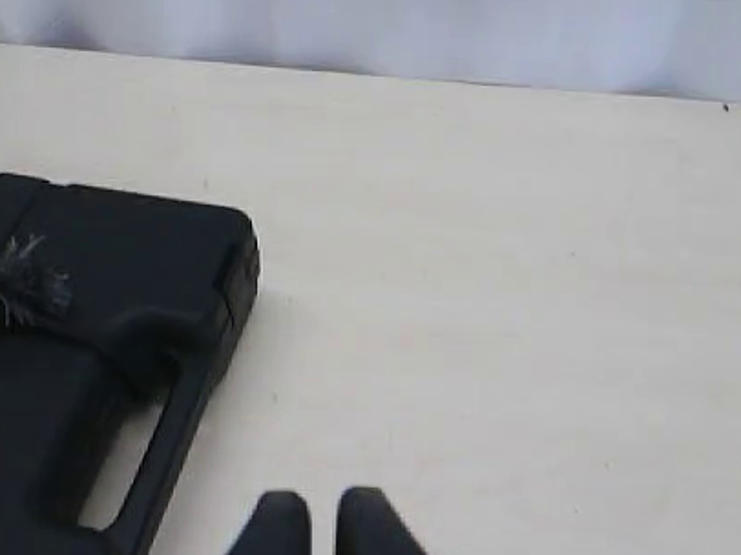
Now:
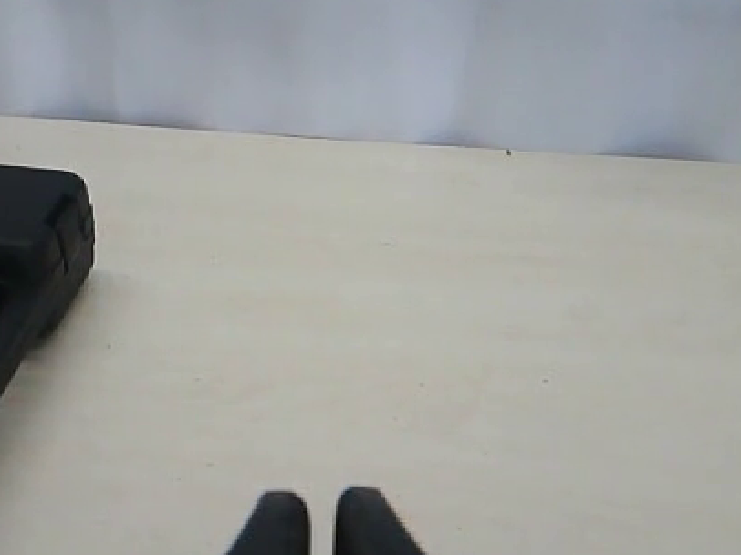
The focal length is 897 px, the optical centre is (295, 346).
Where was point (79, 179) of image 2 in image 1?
[244, 217]
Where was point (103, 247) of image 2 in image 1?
[266, 264]
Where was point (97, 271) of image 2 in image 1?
[261, 293]
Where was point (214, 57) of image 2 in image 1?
[388, 5]
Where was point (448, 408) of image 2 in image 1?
[633, 502]
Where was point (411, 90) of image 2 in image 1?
[618, 44]
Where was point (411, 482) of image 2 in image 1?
out of view
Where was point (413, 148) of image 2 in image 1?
[611, 100]
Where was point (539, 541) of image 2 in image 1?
out of view
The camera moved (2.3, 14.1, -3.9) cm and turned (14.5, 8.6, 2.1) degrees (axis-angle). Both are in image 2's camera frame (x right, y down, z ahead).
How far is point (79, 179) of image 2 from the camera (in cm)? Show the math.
In image 1: (244, 217)
Lens distortion: small
Without the rotation = (244, 217) rotated by (-14.5, -8.6, -2.1) degrees = (106, 450)
Disparity in y = 450 - 179 = 271 px
Pixels from centre = 450 - 346 = 104 px
Depth = (focal length * move down - pixels from centre * move ahead) / disparity = (897 * 14.1 - 104 * (-3.9)) / 271 = (12647.7 - (-405.6)) / 271 = 13053.3 / 271 = 48.2 cm
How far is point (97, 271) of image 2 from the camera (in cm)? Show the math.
In image 1: (261, 293)
Lens distortion: small
Without the rotation = (261, 293) rotated by (-14.5, -8.6, -2.1) degrees = (124, 528)
Disparity in y = 528 - 271 = 257 px
Pixels from centre = 528 - 346 = 182 px
Depth = (focal length * move down - pixels from centre * move ahead) / disparity = (897 * 14.1 - 182 * (-3.9)) / 257 = (12647.7 - (-709.8)) / 257 = 13357.5 / 257 = 52.0 cm
